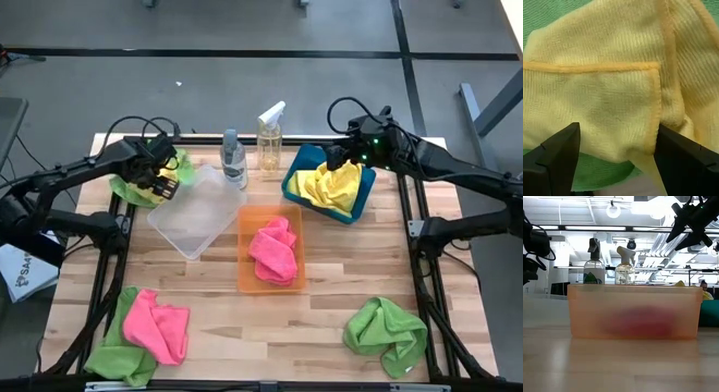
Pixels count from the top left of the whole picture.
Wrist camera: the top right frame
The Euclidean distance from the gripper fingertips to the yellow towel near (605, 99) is 2.2 centimetres.
